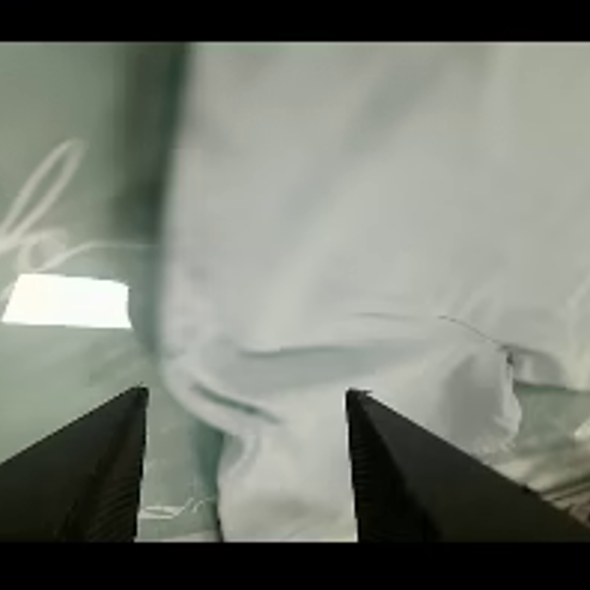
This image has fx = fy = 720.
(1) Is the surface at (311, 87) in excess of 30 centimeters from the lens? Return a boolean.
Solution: false
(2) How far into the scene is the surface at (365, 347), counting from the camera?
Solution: 30.6 centimeters
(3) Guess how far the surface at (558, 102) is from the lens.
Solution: 28.5 centimeters
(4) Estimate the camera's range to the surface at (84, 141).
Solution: 17.7 centimeters
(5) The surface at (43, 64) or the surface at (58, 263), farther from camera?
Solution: the surface at (58, 263)
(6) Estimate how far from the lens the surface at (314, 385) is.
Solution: 30.2 centimeters
